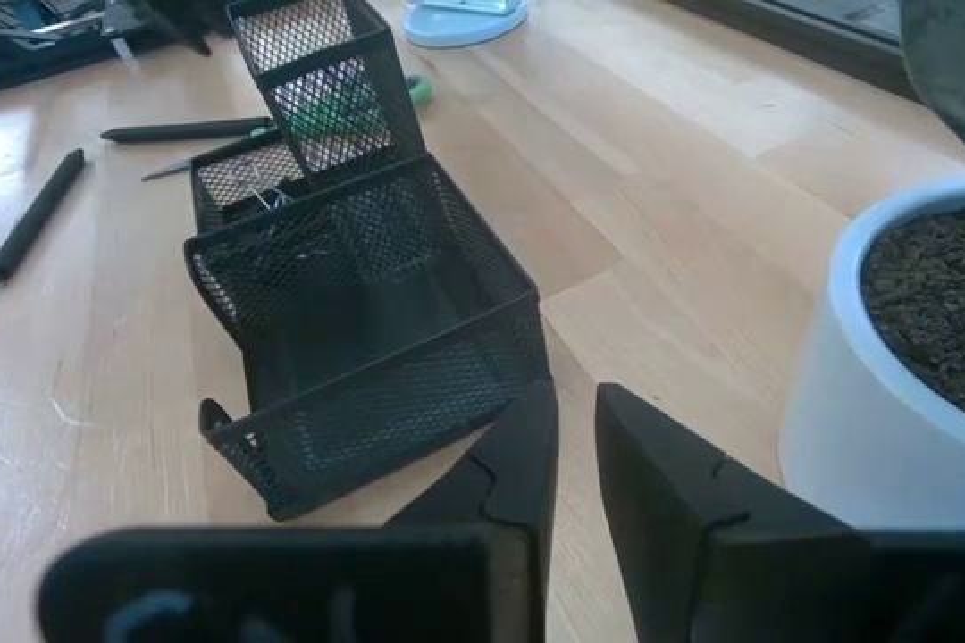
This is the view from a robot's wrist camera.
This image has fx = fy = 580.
> Which way along the image's horizontal axis does the round white plant pot at (x=894, y=461) need to go to meet the organizer at (x=367, y=288)? Reply with left or right.
left
> In comparison to the organizer at (x=367, y=288), how is the round white plant pot at (x=894, y=461) placed relative to the camera: closer or farther?
closer
> With the round white plant pot at (x=894, y=461) as the fixed target, is the organizer at (x=367, y=288) moved down or up in the image?
down
